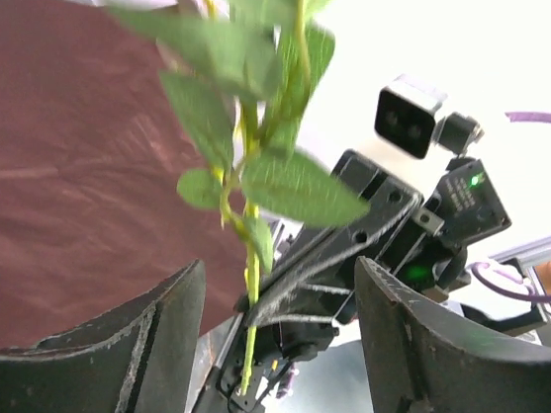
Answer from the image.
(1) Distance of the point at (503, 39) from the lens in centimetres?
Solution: 56.5 centimetres from the camera.
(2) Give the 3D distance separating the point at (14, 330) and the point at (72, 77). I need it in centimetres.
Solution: My estimate is 34.8 centimetres.
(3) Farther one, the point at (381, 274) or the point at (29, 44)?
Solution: That would be the point at (29, 44).
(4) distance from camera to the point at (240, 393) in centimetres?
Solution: Approximately 51.2 centimetres.
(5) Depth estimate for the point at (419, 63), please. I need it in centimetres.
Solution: Maybe 61.1 centimetres.
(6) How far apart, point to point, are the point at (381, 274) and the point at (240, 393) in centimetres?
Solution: The distance is about 45.7 centimetres.
